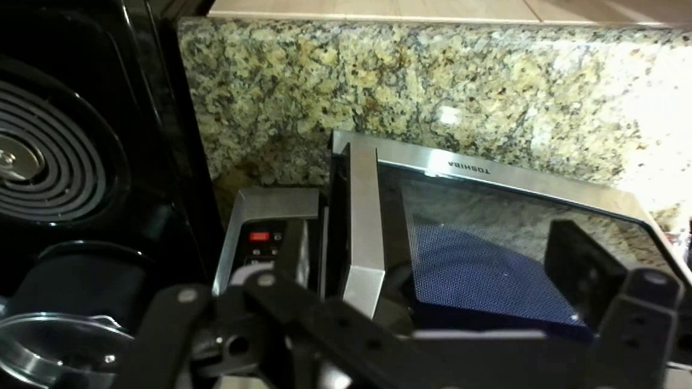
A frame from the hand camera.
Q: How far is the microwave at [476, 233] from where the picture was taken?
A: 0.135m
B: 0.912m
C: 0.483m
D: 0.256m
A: C: 0.483m
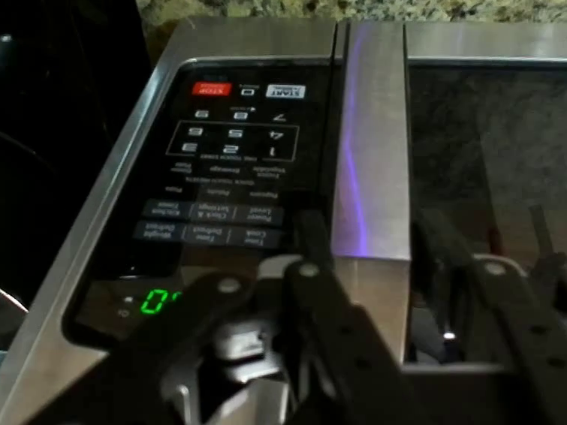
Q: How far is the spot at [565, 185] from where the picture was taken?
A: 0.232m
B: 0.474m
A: A: 0.232m
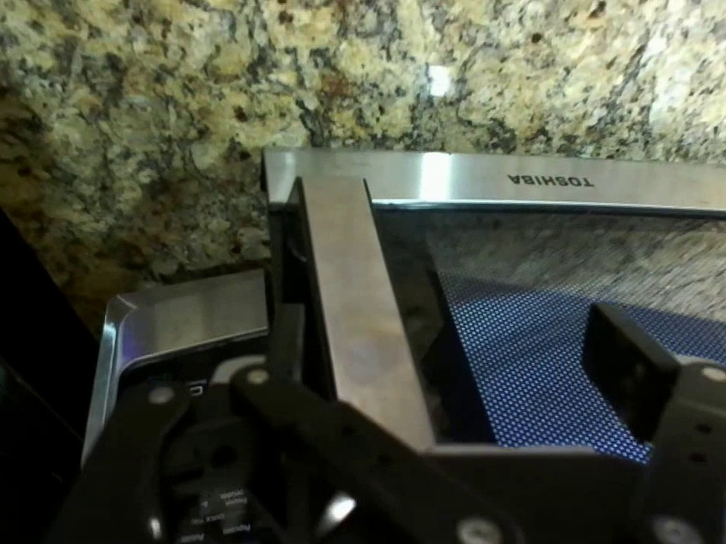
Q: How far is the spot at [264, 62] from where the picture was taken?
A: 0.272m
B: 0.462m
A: A: 0.272m
